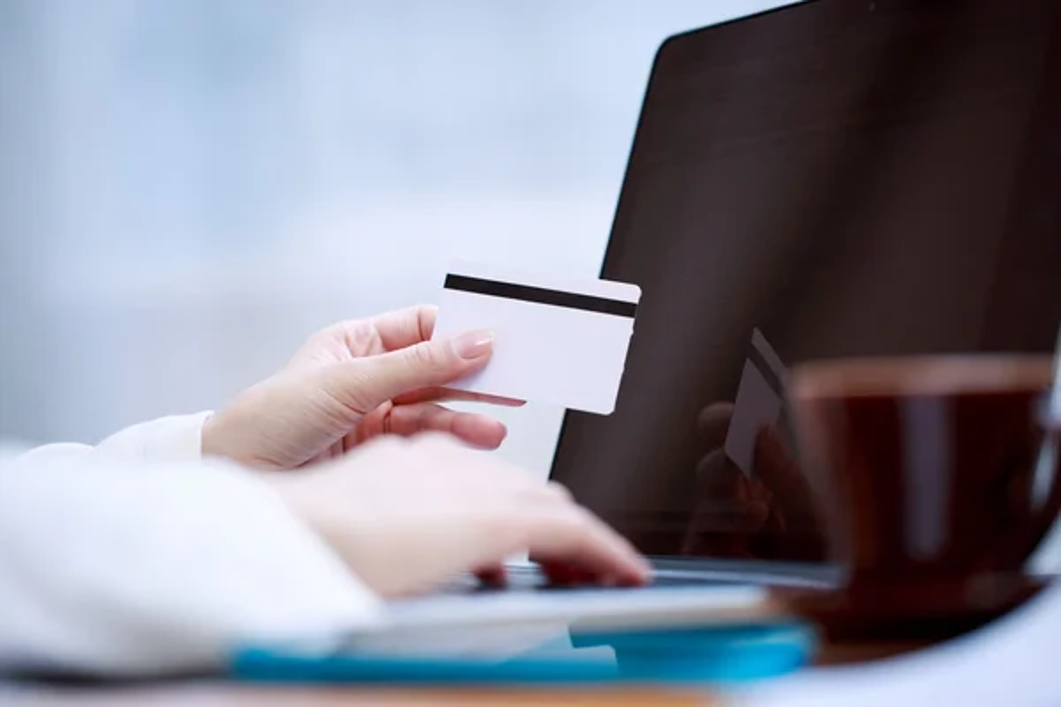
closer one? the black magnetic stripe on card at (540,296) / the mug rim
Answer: The mug rim
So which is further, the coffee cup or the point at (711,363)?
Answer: The point at (711,363)
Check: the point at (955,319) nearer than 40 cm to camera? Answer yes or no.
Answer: No
